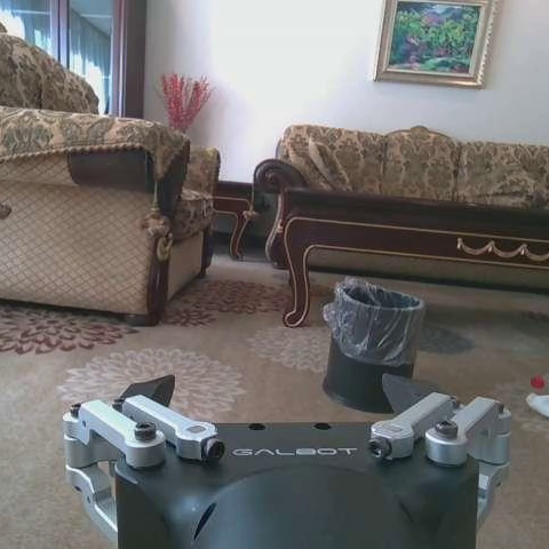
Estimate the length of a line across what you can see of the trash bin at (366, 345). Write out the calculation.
Physical size ≈ 19.5 cm
Edge pixels: (332, 339), (414, 355)
Apparent size = √((414 - 332)² + (355 - 339)²) = 84 px
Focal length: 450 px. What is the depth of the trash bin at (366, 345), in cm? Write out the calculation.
Distance = focal length · physical size / apparent size = 450 · 19.5 / 84 = 104.5 cm
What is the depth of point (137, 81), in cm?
345.4
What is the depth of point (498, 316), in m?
2.143
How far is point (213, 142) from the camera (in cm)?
361.8
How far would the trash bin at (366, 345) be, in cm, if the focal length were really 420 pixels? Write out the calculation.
Distance = focal length · physical size / apparent size = 420 · 19.5 / 84 = 97.5 cm
